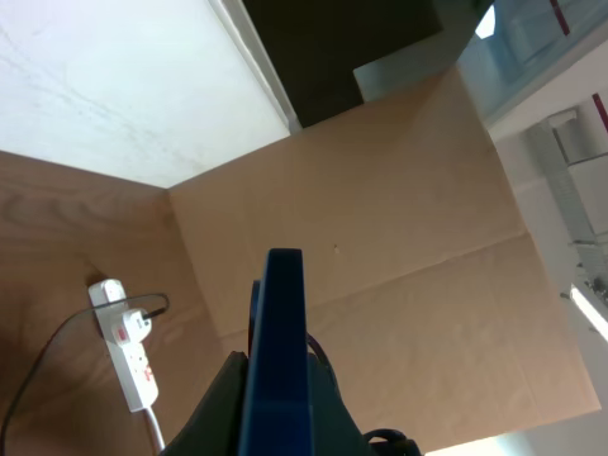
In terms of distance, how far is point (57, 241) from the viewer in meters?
0.585

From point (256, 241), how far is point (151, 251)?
0.259m

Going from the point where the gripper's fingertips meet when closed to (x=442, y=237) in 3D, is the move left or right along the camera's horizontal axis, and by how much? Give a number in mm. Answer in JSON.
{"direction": "right", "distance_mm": 317}

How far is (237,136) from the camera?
87.2cm

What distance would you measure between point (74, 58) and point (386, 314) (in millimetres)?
797

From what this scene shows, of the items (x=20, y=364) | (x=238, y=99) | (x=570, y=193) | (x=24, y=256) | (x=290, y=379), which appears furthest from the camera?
(x=570, y=193)

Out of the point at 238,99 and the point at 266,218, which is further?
the point at 266,218

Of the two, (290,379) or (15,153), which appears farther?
(15,153)

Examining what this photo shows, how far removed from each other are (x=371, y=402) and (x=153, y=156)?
2.407ft

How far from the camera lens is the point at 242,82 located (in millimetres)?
629

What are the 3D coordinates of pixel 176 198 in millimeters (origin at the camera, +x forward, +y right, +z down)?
(1047, -331, -77)

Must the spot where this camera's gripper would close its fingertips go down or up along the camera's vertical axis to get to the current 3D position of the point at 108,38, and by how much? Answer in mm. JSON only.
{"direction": "up", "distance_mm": 228}

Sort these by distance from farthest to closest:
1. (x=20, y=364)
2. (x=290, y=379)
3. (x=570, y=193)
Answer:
(x=570, y=193) → (x=20, y=364) → (x=290, y=379)

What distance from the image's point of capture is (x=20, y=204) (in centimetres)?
53.9

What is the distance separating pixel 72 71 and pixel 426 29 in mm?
831

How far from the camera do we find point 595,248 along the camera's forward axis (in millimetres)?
3011

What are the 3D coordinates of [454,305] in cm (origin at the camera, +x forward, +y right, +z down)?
(94.5, 33.5, 17.5)

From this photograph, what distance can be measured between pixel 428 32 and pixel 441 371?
798mm

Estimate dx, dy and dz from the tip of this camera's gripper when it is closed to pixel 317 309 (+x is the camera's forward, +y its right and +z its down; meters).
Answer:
(0.896, 0.037, 0.162)

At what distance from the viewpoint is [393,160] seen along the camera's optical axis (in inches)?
37.90

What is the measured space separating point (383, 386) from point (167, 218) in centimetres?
65.3

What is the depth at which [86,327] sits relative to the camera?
58.0cm

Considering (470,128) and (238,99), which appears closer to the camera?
(238,99)

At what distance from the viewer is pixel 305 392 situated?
7.0 centimetres

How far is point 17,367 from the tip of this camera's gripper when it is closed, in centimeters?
49.0

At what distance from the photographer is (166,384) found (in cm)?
73.2

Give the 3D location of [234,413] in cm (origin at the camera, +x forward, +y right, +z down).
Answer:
(6.5, -1.1, 3.0)
